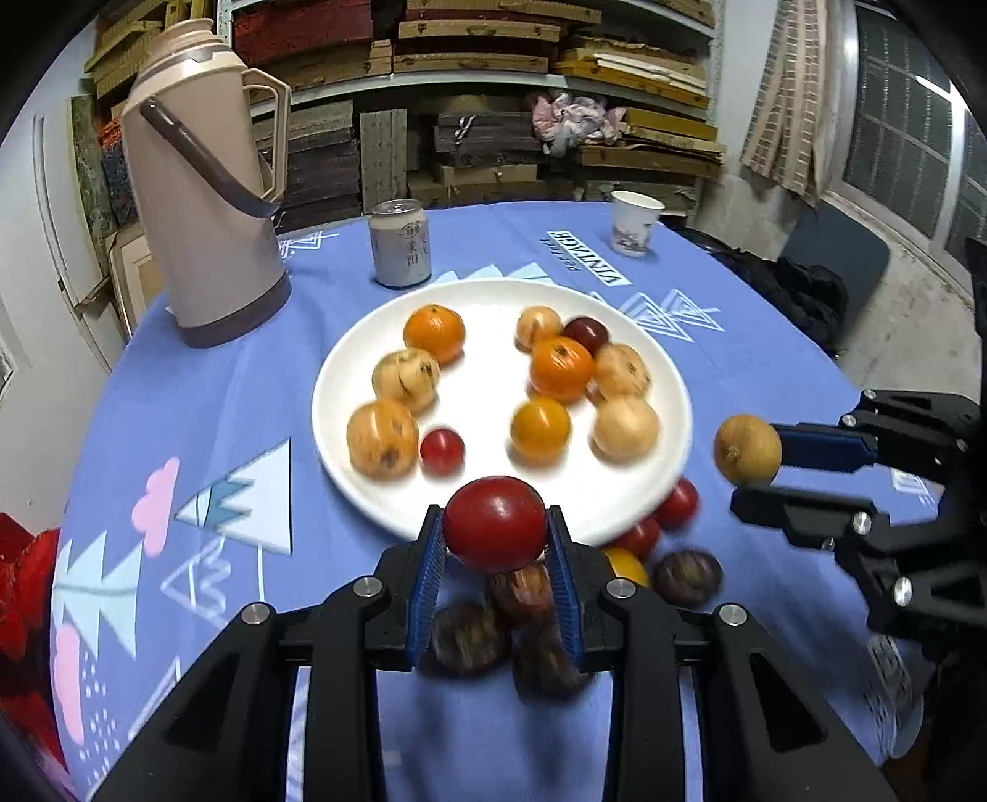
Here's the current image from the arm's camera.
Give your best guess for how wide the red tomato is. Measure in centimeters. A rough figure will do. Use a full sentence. Side to side, the width of the red tomato is about 3 centimeters.
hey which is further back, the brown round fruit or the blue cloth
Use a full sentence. Of the brown round fruit and the blue cloth, the more distant from the viewpoint is the blue cloth.
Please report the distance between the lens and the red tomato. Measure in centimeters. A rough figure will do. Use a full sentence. In camera coordinates, the red tomato has a depth of 10 centimeters.
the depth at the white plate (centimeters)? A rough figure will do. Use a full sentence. Along the camera's viewing axis, the white plate is 22 centimeters out.
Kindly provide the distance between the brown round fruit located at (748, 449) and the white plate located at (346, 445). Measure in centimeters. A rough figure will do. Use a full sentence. The distance separating the brown round fruit and the white plate is roughly 21 centimeters.
